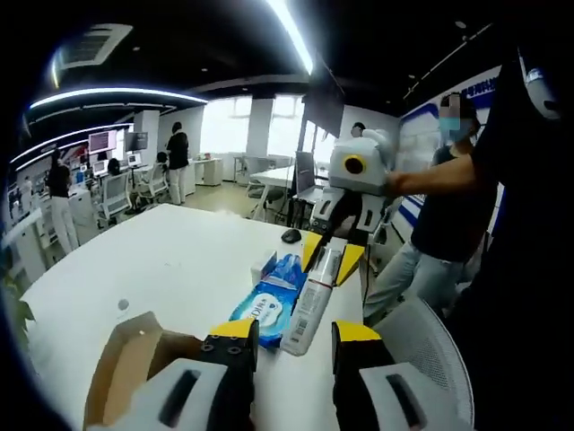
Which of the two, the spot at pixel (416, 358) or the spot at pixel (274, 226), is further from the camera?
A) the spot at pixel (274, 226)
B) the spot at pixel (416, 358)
A)
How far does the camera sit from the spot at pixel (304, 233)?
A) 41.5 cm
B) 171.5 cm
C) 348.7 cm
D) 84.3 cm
D)
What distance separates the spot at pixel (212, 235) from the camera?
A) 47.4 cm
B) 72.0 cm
B)
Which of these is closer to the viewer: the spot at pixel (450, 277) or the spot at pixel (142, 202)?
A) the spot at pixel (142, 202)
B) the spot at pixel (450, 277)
B)
